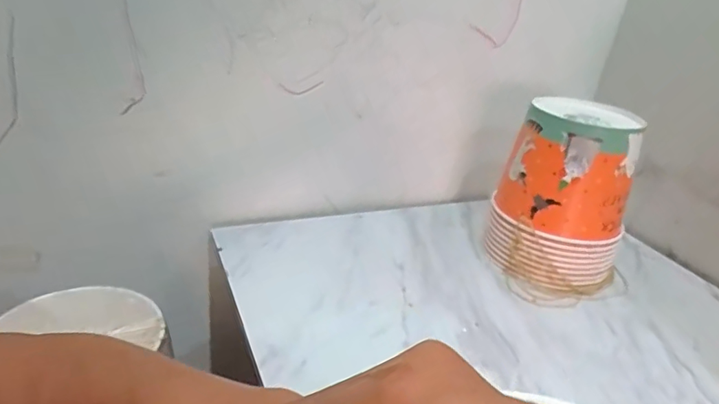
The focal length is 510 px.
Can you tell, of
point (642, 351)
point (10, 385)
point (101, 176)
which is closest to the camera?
point (10, 385)

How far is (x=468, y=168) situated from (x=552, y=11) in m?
0.25

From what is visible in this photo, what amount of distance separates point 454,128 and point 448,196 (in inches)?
4.41

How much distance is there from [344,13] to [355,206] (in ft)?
0.89

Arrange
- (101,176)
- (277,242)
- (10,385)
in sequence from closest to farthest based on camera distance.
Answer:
1. (10,385)
2. (101,176)
3. (277,242)

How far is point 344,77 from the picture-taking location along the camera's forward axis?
0.65 meters

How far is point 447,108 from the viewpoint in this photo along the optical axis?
721 millimetres

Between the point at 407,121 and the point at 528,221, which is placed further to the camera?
the point at 407,121

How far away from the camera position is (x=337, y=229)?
693mm

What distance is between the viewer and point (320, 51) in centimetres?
61.2

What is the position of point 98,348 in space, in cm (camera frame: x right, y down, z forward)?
(-15.4, 8.7, 29.9)

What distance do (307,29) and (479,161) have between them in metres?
0.35

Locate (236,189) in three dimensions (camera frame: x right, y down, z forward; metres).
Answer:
(-0.162, -0.016, 0.670)

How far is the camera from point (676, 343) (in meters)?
0.54

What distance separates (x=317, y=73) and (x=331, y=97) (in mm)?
39

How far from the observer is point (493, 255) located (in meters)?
0.64

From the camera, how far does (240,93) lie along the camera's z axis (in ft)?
1.95

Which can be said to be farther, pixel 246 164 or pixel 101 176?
pixel 246 164

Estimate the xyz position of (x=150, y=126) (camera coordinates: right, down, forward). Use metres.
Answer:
(-0.223, -0.080, 0.541)

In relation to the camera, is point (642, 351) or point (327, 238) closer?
point (642, 351)

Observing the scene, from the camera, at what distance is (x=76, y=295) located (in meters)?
0.55

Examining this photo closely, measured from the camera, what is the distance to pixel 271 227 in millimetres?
670

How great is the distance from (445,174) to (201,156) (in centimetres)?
36.4
